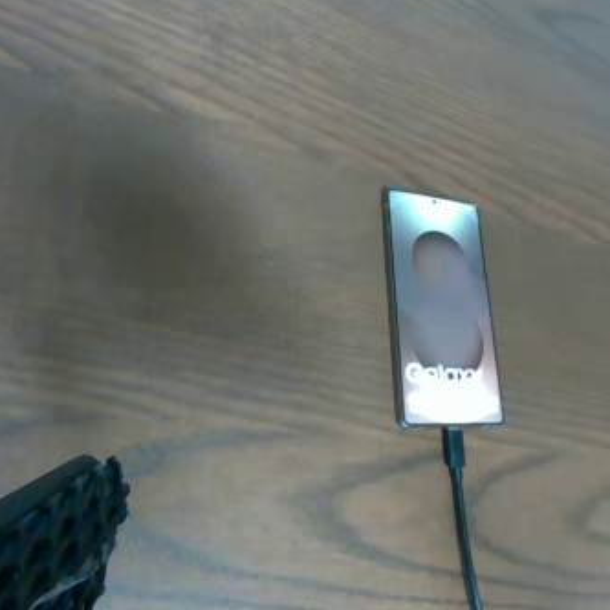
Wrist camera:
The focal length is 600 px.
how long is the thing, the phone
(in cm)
Around 15.9 centimetres.
